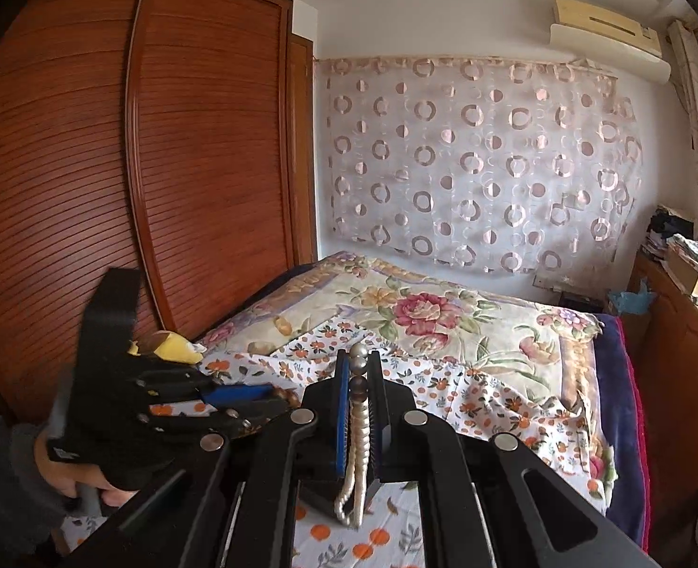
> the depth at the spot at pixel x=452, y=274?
About 201.0 cm.
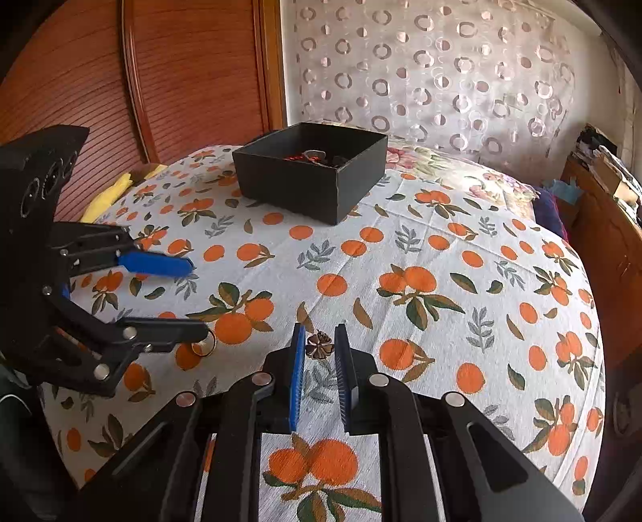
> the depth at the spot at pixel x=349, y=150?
About 28.1 cm.
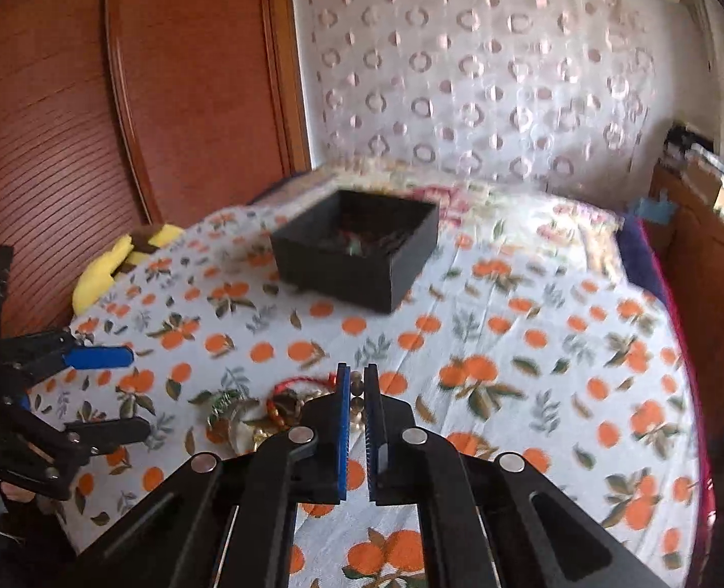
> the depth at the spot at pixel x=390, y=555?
About 12.3 cm.
